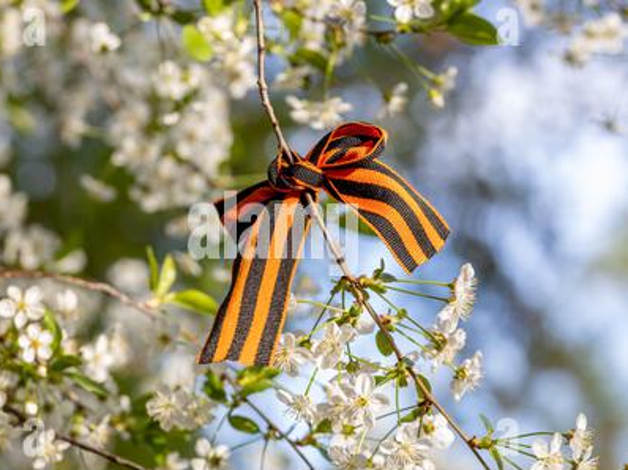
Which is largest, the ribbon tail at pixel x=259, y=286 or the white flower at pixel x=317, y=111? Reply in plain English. It'd be the ribbon tail.
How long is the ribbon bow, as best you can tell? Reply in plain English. It's 0.125 meters long.
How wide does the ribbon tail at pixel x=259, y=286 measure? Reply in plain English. About 0.026 meters.
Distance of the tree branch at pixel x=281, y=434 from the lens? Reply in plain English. About 0.738 meters.
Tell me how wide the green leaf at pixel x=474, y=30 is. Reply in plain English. I'd put it at 0.015 meters.
